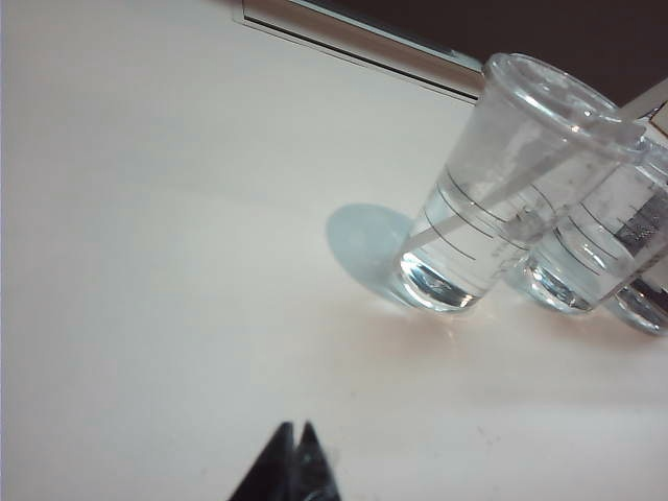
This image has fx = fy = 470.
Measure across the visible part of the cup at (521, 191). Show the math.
Real span: about 15.3 cm
Endpoints: (469, 306), (573, 78)
Span in pixels = sqrt((573 - 469)^2 + (306 - 78)^2) = 251 px
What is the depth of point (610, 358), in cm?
36.1
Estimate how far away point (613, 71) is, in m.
0.845
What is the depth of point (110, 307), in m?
0.230
